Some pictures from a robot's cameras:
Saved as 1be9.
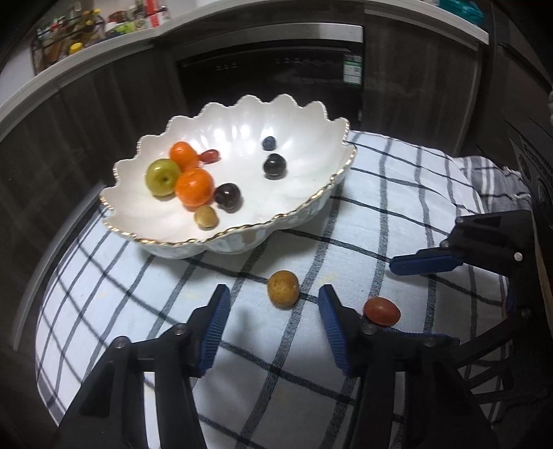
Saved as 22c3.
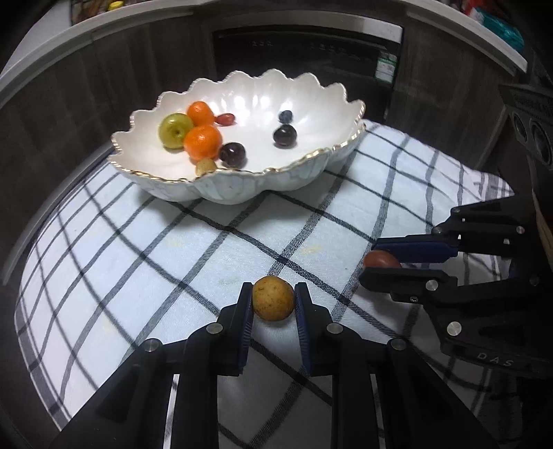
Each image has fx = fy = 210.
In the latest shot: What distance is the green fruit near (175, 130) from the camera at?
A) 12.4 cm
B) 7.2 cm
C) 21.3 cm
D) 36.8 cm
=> C)
